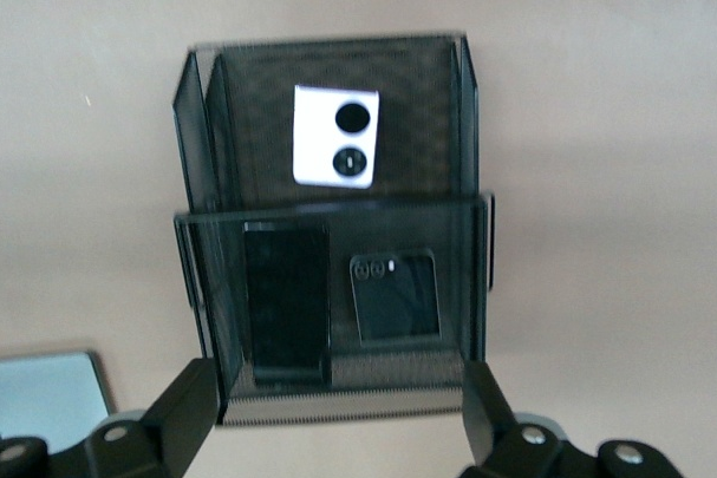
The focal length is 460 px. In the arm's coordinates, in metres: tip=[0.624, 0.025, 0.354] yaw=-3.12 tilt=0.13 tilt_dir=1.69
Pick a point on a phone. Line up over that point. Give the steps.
Phone: at (285, 254)
Spot straight below the gripper: (356, 186)
Gap right in the picture ≈ -0.060 m
Gap up in the picture ≈ -0.032 m
Picture right, in the arm's axes = (cos(yaw), sin(yaw)) = (cos(-3.12), sin(-3.12)) = (-1.000, -0.022)
Picture up, in the arm's axes = (-sin(yaw), cos(yaw)) = (0.022, -1.000)
Move = gap right · picture right + gap up · picture up = -0.060 · (-1.000, -0.022) + (-0.032) · (0.022, -1.000) = (0.059, 0.033) m
Goal = tip + move = (0.624, 0.025) + (0.059, 0.033) = (0.683, 0.058) m
Distance to move = √(0.059² + 0.033²) = 0.068 m
Already lined up (within 0.02 m)? 0.068 ≥ 0.02, so no
